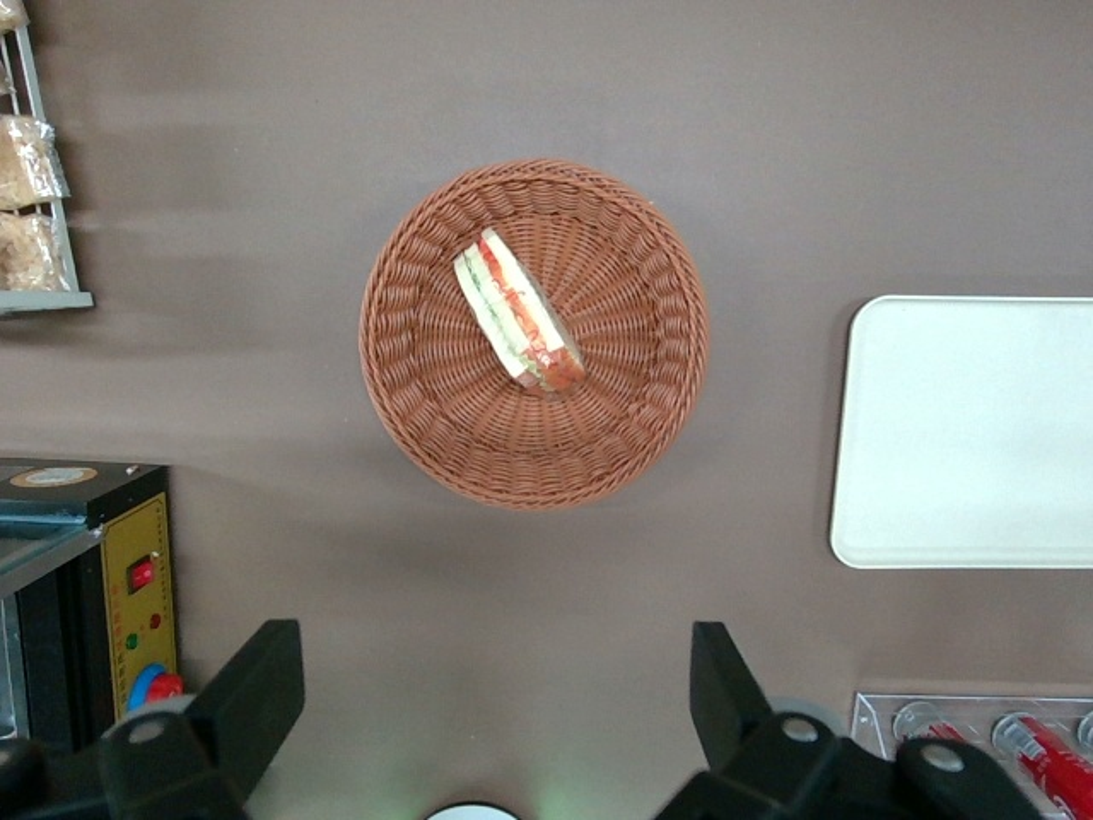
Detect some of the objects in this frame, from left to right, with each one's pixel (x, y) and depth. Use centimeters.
bagged bread: [29, 246], 55.3 cm
wrapped sandwich: [511, 308], 50.6 cm
brown wicker basket: [625, 284], 58.9 cm
white tray: [967, 436], 63.4 cm
red soda can: [1064, 776], 61.5 cm

